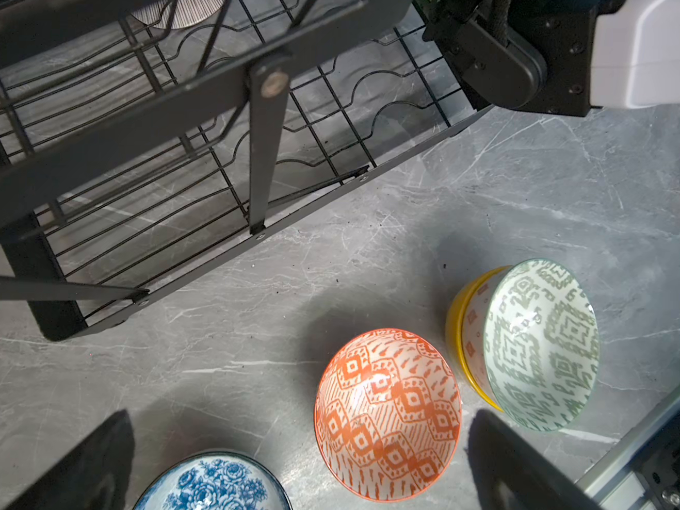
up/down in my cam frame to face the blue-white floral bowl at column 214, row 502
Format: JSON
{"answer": "down"}
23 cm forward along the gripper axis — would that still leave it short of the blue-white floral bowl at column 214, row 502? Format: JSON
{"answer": false}
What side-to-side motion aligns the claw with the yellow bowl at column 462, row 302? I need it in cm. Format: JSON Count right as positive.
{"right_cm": 13.2}
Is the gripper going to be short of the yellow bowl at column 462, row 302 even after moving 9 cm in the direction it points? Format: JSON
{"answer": true}
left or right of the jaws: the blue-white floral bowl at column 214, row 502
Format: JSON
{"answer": "left"}
